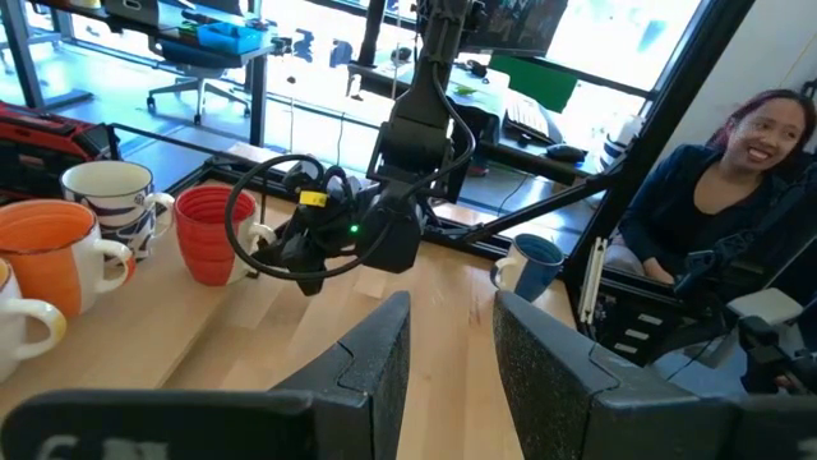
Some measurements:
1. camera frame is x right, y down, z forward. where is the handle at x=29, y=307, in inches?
(-12.3, 2.3, 13.1)
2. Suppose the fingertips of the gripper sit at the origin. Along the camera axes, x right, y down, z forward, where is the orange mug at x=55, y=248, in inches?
(-13.0, -0.3, 10.1)
